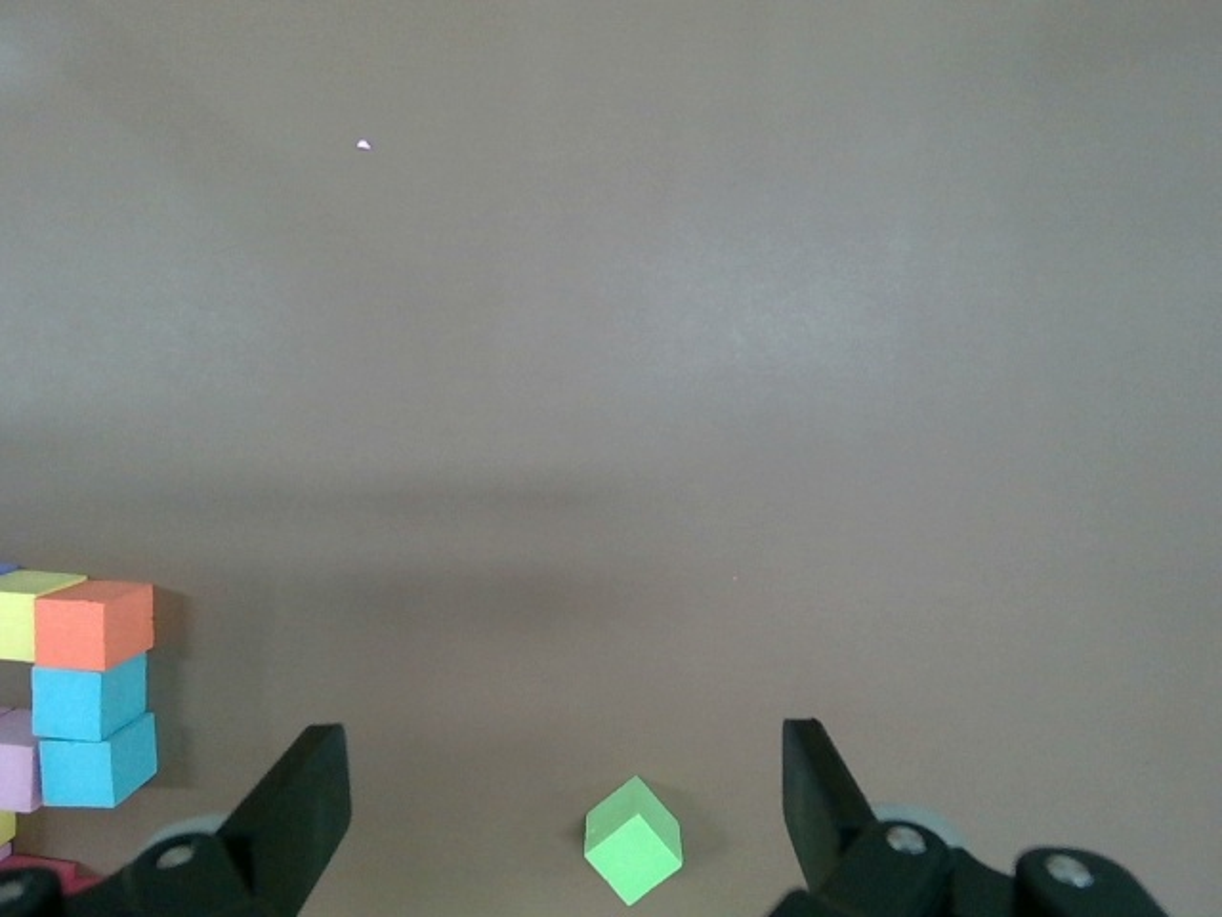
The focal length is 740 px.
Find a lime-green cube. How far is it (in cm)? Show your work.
Location: (632, 843)
Edge pixels: (602, 802), (664, 880)
Span in pixels = √((664 − 602)² + (880 − 802)²) = 100 px
Real span ≈ 8.0 cm
Depth = focal length × real span ÷ span in pixels = 740 × 8.0 ÷ 100 = 59.2 cm
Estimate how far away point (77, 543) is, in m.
0.659
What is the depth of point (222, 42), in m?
0.610
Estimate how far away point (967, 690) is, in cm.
64.2
